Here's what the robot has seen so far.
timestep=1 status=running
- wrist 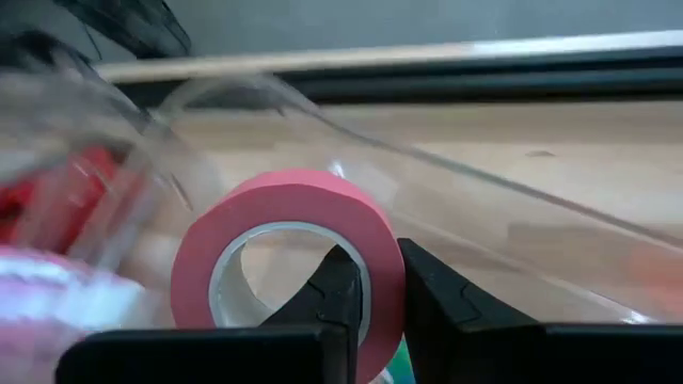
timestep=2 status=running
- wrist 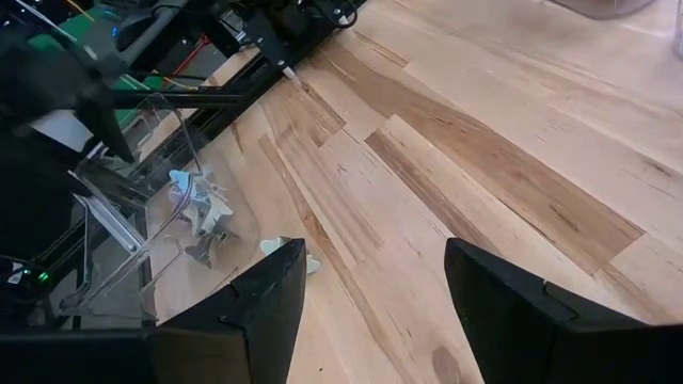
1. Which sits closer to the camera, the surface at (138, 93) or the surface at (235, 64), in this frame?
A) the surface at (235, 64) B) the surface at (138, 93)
B
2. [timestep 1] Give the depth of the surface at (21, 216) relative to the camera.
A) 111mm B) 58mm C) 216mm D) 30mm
C
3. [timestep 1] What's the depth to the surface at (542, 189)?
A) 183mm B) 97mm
A
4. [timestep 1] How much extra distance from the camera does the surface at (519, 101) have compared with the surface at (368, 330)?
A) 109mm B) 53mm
A
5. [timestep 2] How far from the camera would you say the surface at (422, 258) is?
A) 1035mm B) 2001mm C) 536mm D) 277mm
D
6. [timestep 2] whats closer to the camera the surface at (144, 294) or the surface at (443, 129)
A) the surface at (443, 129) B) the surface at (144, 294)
A
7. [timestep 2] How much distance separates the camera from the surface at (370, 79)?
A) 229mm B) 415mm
B
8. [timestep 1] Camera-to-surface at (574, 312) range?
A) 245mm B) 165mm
B
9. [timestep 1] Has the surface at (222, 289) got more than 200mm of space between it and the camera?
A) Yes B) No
B
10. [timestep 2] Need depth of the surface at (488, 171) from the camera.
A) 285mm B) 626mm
A
